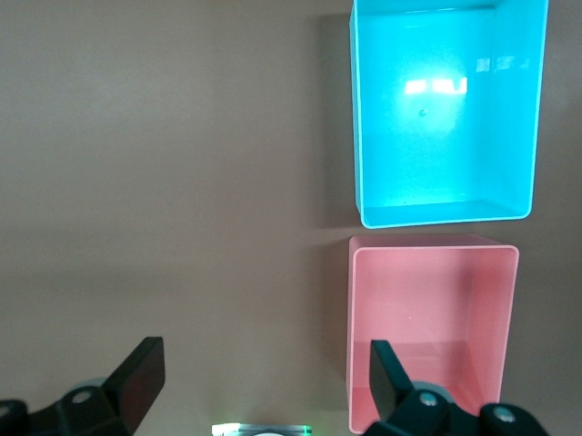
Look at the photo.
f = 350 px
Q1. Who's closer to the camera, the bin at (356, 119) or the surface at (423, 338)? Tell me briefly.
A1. The bin at (356, 119).

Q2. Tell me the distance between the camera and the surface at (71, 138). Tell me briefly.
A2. I'd estimate 57.1cm.

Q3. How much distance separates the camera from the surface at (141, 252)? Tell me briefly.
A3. Estimated at 61.1cm.

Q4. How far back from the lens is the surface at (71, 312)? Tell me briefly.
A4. Estimated at 63.5cm.

